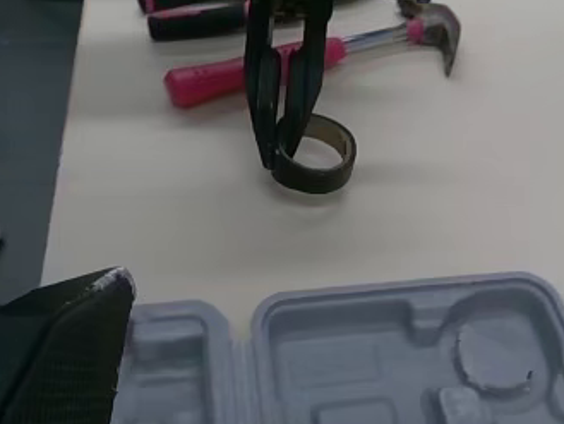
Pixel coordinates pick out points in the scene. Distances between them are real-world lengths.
[request] How far do you reckon point 292,179 is from point 177,337?
[reply] 3.7 inches.
[request] How much is the distance from point 372,270 to point 434,84?
[reply] 5.4 inches.
[request] In this image, which is closer: point 292,179 or point 434,84?
[reply] Point 292,179.
[request] Is point 177,337 or is point 360,163 the farther one from the camera?
[reply] Point 360,163.
